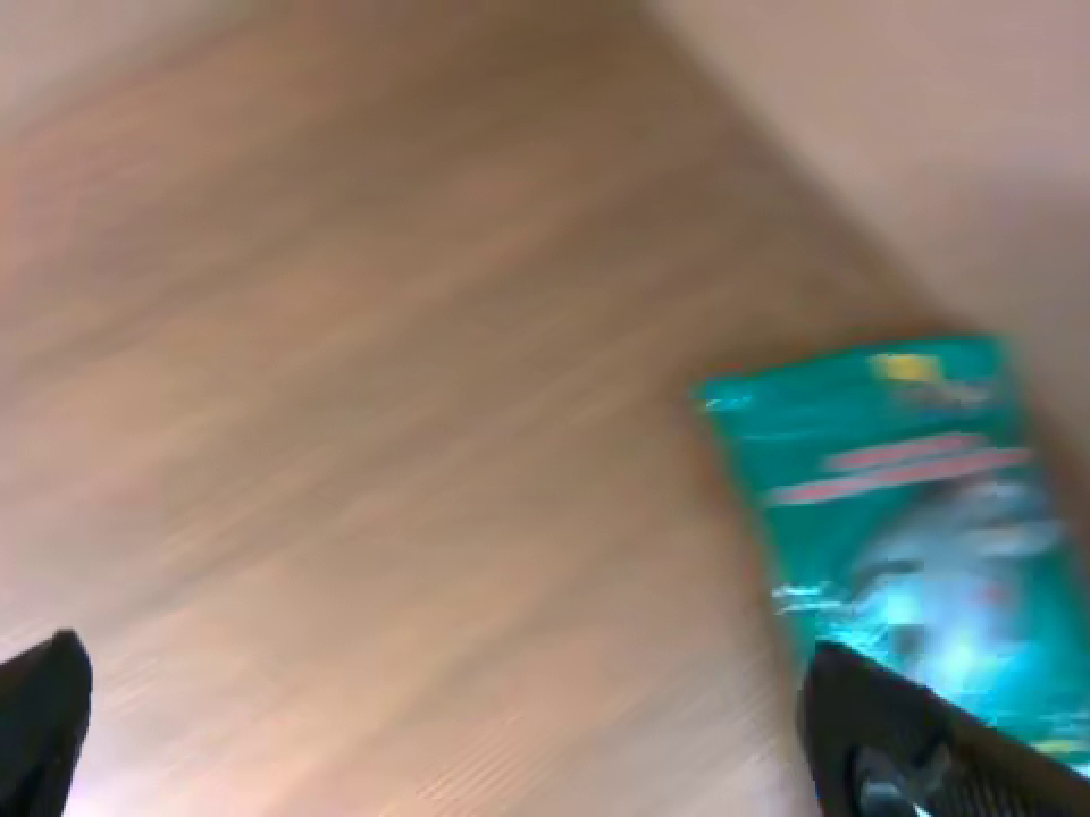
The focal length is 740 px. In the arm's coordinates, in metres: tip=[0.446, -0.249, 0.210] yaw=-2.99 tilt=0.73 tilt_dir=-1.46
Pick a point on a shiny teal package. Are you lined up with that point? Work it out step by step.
Shiny teal package: at (923, 570)
Where the gripper would land if it went straight down: (423, 646)
Error right in the picture ≈ 0.208 m
Error up in the picture ≈ 0.032 m
Picture right, in the arm's axes = (cos(yaw), sin(yaw)) = (cos(-2.99), sin(-2.99)) = (-0.989, -0.151)
Picture up, in the arm's axes = (-sin(yaw), cos(yaw)) = (0.151, -0.989)
Move = error right · picture right + error up · picture up = 0.208 · (-0.989, -0.151) + 0.032 · (0.151, -0.989) = (-0.201, -0.063) m
Goal = tip + move = (0.446, -0.249) + (-0.201, -0.063) = (0.245, -0.312) m
Distance to move = √((-0.201)² + (-0.063)²) = 0.211 m
Lined up (within 0.02 m)? 0.211 ≥ 0.02, so no
